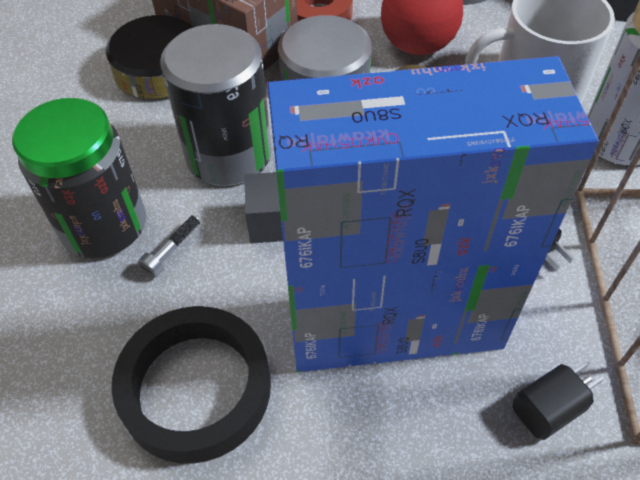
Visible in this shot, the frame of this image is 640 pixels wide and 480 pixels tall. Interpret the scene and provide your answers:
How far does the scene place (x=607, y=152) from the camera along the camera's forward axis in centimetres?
56.6

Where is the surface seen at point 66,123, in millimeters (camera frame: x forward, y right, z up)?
(461, -170, 78)

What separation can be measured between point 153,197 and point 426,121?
12.20 inches

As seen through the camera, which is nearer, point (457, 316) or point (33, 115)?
point (457, 316)

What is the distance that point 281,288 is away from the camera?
1.678 ft

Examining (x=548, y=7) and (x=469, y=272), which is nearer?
(x=469, y=272)

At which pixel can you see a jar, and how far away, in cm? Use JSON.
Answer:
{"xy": [80, 176], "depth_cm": 45.6}

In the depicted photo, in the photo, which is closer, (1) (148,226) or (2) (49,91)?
(1) (148,226)

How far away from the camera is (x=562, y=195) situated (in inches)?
13.37

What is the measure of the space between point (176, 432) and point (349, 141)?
22.4 cm

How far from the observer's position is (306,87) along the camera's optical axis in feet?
1.086

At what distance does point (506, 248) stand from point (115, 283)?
0.963ft

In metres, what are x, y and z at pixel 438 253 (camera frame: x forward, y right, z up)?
(0.370, 0.064, -0.007)

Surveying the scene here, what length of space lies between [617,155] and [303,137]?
0.356 metres

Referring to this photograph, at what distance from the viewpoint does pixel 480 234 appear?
359 mm

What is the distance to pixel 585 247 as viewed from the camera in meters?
0.529

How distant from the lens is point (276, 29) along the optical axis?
632 mm

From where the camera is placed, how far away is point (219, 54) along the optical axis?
0.498m
